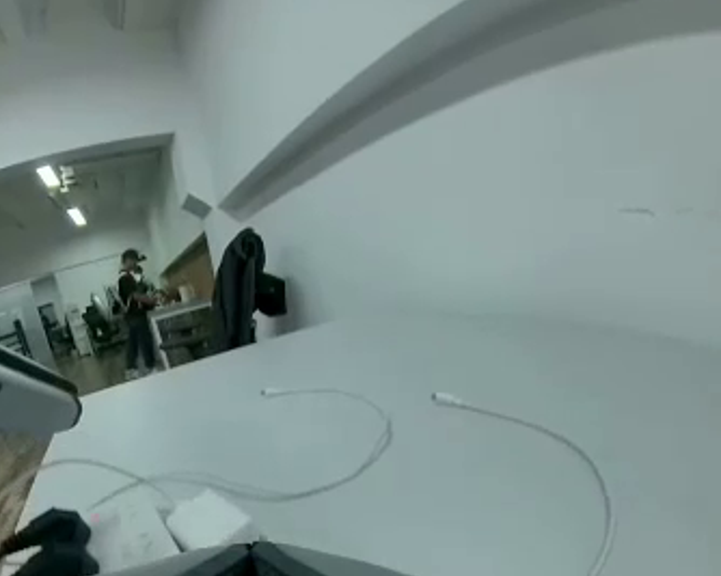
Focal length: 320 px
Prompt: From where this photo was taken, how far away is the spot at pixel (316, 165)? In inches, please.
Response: 63.4

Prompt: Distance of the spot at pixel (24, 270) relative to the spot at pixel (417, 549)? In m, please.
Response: 6.453

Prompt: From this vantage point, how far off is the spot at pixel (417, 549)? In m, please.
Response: 0.176

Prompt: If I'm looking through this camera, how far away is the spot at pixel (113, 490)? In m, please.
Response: 0.223

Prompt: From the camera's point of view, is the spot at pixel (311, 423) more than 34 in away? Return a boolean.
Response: False

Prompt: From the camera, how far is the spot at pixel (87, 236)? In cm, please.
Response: 438.1

